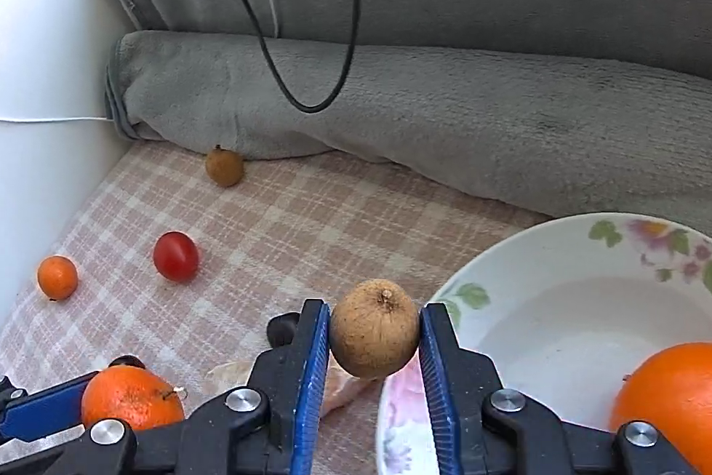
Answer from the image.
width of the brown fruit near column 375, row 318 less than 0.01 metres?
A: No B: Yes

A

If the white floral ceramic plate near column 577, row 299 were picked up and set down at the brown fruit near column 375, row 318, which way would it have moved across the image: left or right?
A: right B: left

B

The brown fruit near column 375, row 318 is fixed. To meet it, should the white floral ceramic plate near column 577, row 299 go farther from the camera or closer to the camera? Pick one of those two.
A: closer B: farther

A

